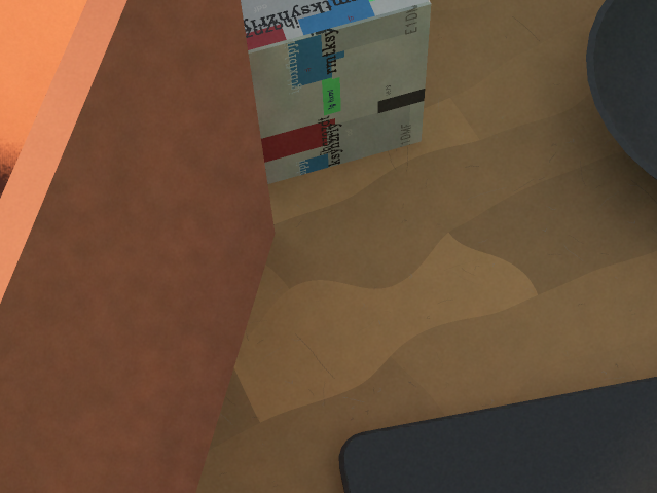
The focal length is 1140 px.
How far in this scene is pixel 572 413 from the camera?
1.392 feet

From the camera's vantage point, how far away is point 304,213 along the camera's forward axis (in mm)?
478

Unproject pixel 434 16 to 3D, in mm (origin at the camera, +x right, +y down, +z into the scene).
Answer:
(49, -106, 526)

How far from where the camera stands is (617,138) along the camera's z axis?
45.4 centimetres

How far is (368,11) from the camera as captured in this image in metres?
0.413

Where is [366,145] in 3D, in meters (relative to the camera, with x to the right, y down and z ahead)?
(0.016, -0.043, 0.482)

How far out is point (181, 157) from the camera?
0.317 meters

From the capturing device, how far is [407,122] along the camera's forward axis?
1.565 ft

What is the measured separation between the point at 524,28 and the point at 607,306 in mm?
141

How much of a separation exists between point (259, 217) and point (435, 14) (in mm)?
151

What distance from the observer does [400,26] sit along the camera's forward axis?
42.0 cm

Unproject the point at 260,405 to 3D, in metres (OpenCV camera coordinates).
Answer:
(-0.026, 0.061, 0.438)

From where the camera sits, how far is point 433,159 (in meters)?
0.489

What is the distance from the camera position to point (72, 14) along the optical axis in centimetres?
35.8
